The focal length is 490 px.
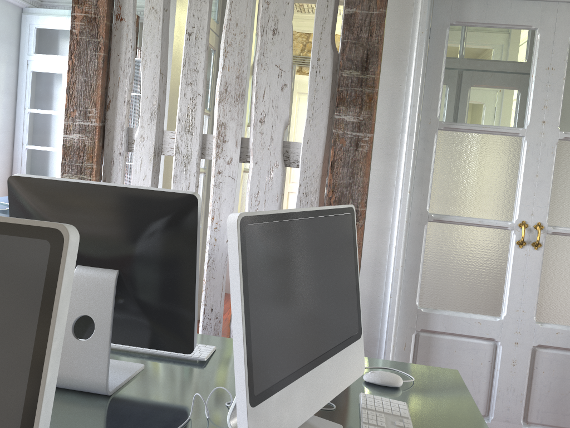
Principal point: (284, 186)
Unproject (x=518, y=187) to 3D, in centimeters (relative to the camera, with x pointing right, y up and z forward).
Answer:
(102, 0, 216)

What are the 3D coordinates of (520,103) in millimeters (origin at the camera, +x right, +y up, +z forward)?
(1028, 362, 2149)

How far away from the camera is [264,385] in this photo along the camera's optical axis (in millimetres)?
860

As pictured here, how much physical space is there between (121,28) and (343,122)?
1147 mm

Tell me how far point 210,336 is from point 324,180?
96 centimetres

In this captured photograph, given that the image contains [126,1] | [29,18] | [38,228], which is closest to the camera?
[38,228]

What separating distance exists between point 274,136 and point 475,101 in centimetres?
91

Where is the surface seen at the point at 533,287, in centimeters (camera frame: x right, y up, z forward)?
(109, -44, 216)

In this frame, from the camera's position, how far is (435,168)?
2.21 metres

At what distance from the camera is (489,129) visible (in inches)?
84.9

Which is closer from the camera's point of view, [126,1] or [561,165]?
[561,165]

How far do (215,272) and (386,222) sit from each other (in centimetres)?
83

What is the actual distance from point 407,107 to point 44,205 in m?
1.52

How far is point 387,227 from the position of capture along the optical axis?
219 cm

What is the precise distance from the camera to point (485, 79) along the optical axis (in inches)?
85.2

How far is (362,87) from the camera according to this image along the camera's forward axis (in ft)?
7.13

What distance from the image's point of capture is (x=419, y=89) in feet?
6.98

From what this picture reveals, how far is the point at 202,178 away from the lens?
3.68 meters

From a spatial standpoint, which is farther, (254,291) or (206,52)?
(206,52)

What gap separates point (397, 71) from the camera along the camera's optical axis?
2.15 m

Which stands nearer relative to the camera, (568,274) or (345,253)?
(345,253)

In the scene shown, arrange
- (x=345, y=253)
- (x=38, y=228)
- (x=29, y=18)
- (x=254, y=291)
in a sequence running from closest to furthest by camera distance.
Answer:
1. (x=38, y=228)
2. (x=254, y=291)
3. (x=345, y=253)
4. (x=29, y=18)

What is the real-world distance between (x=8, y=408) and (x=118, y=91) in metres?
1.99
